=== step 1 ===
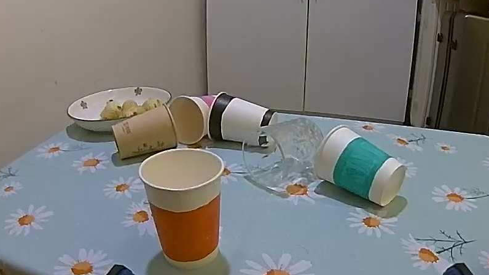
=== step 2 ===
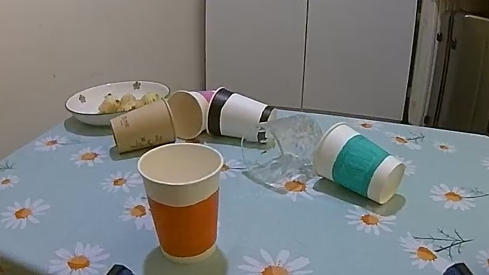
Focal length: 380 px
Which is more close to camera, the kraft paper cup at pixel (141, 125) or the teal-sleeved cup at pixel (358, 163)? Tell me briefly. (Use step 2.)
Should be the teal-sleeved cup.

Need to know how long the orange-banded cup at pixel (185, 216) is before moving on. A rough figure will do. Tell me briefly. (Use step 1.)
4 inches end to end.

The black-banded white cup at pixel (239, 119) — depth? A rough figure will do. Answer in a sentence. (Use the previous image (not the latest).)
I'd estimate 22 inches.

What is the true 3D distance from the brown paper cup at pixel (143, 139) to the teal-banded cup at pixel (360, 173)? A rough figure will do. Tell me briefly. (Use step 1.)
Approximately 12 inches.

